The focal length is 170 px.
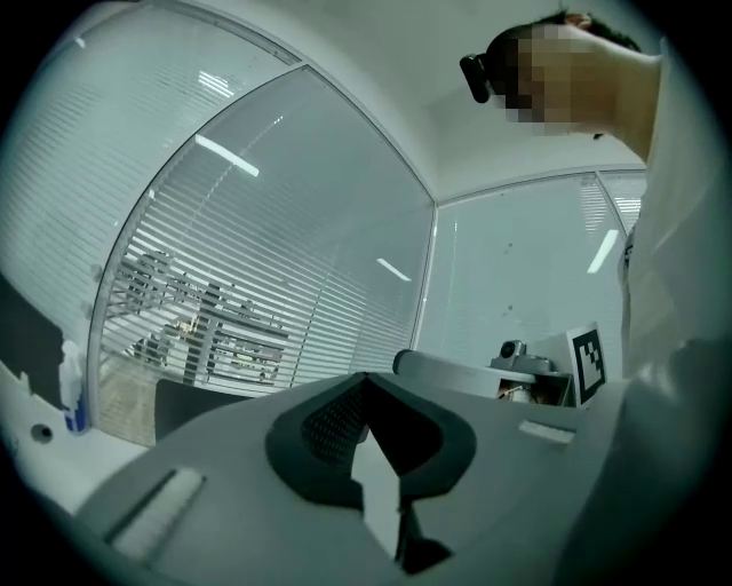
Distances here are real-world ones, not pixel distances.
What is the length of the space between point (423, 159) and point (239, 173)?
141.7 centimetres

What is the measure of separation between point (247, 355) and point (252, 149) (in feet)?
2.181

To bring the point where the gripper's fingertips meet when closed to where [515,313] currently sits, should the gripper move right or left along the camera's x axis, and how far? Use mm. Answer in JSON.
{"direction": "right", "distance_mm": 734}

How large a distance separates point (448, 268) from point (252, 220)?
1.067 meters

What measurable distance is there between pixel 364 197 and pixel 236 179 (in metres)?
0.538

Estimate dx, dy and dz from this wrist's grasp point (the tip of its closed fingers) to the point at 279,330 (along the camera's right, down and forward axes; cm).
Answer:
(-27.9, 7.9, 39.8)

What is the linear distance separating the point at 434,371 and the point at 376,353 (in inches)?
29.41

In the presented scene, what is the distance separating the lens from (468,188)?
1139 mm

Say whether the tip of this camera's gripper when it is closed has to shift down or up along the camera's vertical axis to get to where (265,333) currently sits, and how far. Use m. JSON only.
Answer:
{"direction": "down", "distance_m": 0.085}

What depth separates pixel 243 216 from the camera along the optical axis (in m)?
0.432

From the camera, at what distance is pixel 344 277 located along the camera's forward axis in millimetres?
686

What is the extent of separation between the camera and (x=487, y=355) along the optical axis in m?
0.718

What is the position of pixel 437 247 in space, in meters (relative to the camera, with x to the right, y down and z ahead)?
(0.515, -0.290, 1.165)

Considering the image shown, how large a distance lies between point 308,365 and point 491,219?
1.312 m

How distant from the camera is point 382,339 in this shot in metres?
0.831

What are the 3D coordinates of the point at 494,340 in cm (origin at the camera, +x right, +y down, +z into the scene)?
(64.0, 25.9, 72.1)

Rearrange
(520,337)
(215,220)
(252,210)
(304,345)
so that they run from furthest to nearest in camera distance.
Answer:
(520,337)
(304,345)
(252,210)
(215,220)

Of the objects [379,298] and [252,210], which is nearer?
[252,210]

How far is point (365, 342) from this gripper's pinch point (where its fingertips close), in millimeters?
671

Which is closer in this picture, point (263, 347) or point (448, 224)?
point (263, 347)

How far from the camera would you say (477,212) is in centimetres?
103.2

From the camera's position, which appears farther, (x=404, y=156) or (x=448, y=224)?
(x=448, y=224)

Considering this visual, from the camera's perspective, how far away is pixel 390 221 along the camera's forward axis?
2.911 feet

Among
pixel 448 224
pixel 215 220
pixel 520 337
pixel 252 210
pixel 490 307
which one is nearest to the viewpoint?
pixel 215 220

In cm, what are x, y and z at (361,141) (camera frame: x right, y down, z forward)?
(-1.7, -78.4, 75.9)

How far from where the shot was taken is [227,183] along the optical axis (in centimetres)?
38.8

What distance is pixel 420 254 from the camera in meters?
1.091
